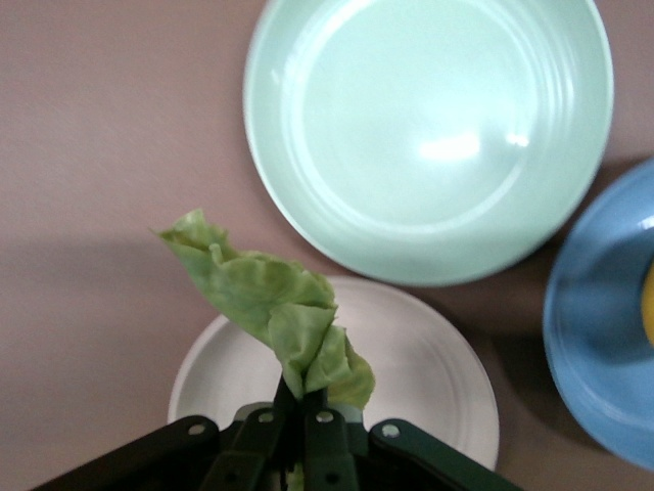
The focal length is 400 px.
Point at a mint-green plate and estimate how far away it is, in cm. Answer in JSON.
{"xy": [427, 133], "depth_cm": 23.3}
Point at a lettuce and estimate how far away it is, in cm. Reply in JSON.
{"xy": [280, 302], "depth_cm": 14.0}
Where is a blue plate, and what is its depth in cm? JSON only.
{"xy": [600, 353], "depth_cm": 23.8}
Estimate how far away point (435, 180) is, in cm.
23.6
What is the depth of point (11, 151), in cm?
24.4
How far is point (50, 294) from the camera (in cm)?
25.4
